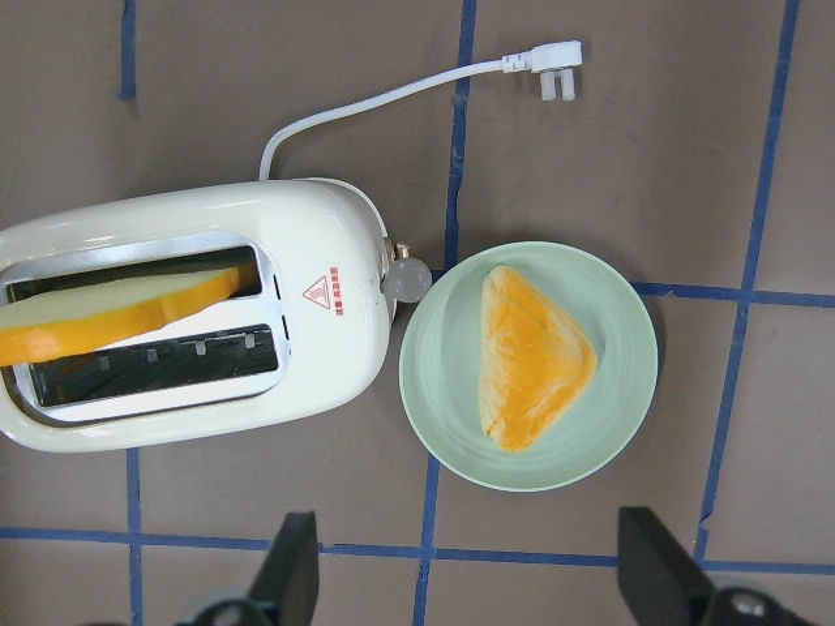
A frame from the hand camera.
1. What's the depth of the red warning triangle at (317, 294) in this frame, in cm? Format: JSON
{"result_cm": 30.9}
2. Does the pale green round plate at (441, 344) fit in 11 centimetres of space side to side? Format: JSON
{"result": false}
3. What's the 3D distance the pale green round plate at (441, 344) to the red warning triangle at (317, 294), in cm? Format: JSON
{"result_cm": 18.3}
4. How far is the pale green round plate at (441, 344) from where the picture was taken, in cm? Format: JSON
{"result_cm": 47.5}
